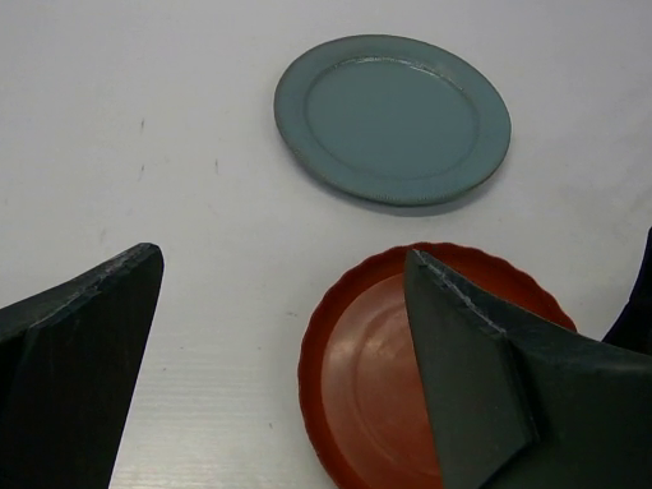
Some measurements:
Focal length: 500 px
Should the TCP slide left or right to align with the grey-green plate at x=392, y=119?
right
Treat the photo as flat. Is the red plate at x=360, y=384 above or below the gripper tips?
below
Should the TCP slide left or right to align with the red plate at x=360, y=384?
right
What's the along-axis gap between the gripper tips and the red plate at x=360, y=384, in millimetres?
33 millimetres
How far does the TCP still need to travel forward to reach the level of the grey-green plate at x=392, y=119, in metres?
0.279 metres
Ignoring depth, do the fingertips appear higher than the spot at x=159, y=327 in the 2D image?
yes
